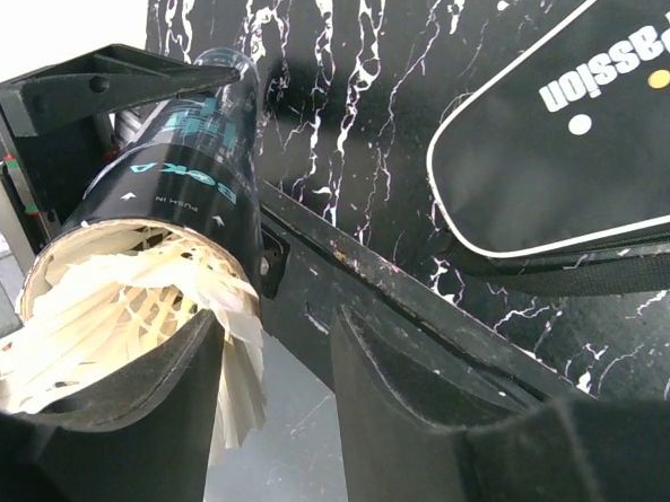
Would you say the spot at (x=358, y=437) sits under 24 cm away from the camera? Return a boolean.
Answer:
true
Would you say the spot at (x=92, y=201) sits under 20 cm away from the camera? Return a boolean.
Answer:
true
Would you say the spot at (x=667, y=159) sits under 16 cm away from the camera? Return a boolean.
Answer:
false
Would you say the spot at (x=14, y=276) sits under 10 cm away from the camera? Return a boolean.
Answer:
false
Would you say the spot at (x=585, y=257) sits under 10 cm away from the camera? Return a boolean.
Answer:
false
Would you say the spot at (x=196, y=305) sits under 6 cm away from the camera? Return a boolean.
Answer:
false
